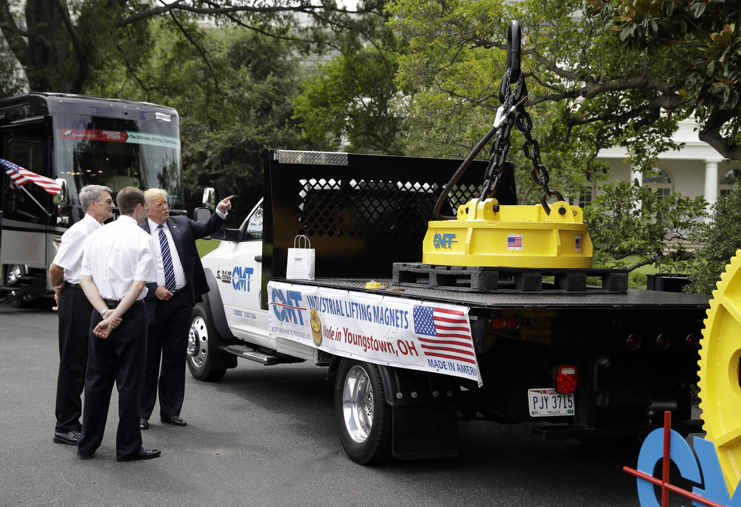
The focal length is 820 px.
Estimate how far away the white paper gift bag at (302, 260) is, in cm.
701.6
